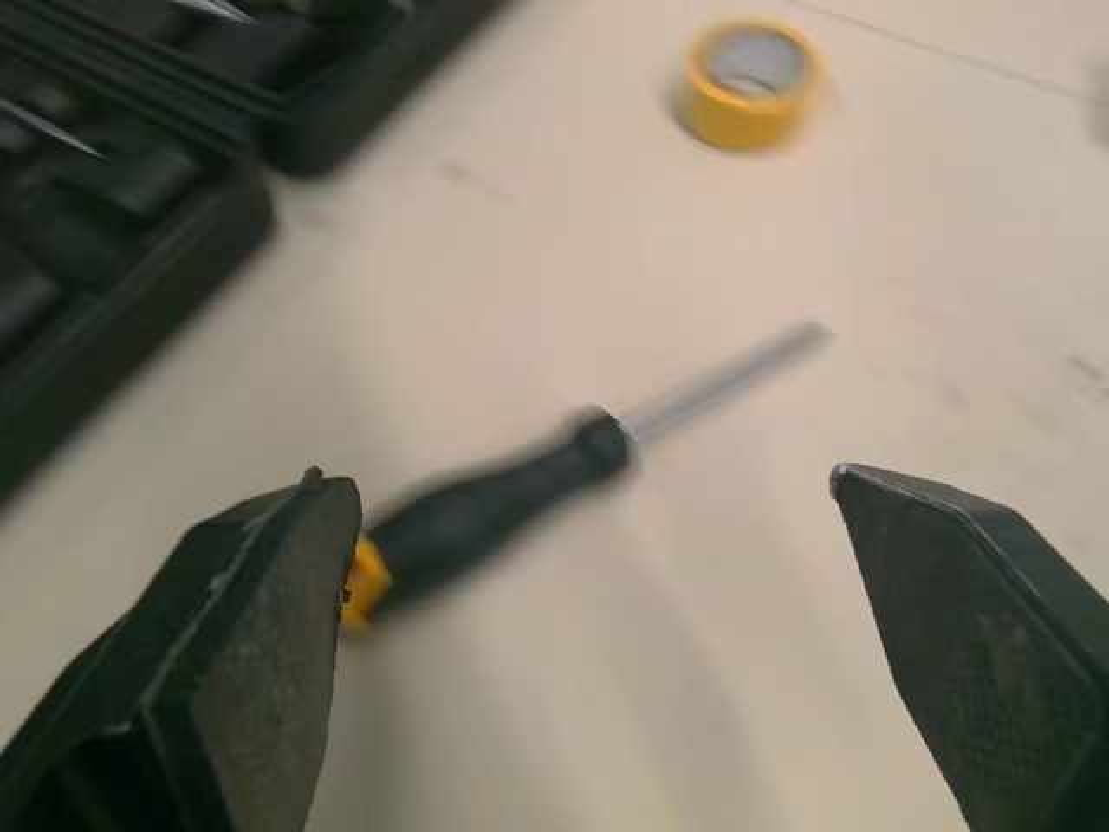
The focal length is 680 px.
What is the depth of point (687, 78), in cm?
24.6
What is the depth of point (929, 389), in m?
0.18
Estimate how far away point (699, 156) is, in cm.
22.8
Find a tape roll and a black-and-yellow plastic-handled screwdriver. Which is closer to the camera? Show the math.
Tape roll: pixel (752, 70), depth ≈ 22.4 cm
Black-and-yellow plastic-handled screwdriver: pixel (434, 538), depth ≈ 15.2 cm
Comparison: 15.2 < 22.4
Answer: black-and-yellow plastic-handled screwdriver
